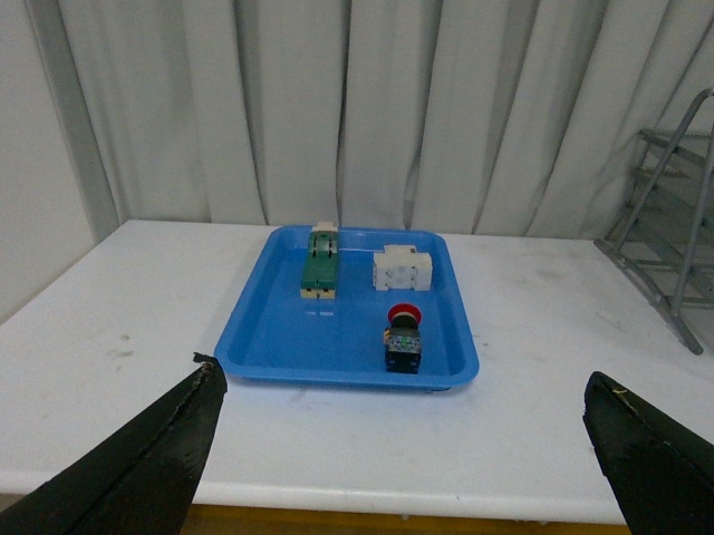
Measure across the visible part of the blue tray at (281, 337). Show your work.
True size ≈ 25.9 cm
Edges: (238, 301), (464, 312)
Size in the image = √((464 - 238)² + (312 - 301)²) = 226 px
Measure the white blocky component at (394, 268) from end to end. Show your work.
True size ≈ 7.8 cm
Edges: (373, 268), (432, 268)
Size in the image = 432 - 373 = 59 px
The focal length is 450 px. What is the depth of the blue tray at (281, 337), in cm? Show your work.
Depth = focal length × true size / size in the image = 450 × 25.9 / 226 = 51.6 cm
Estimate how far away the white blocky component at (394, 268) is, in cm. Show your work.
Depth = focal length × true size / size in the image = 450 × 7.8 / 59 = 59.5 cm
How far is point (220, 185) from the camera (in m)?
0.696
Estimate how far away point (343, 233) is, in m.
0.684
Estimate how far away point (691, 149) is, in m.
0.572
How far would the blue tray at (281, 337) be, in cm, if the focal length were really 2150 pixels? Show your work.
Depth = focal length × true size / size in the image = 2150 × 25.9 / 226 = 246.4 cm
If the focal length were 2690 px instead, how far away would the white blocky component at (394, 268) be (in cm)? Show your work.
Depth = focal length × true size / size in the image = 2690 × 7.8 / 59 = 355.6 cm
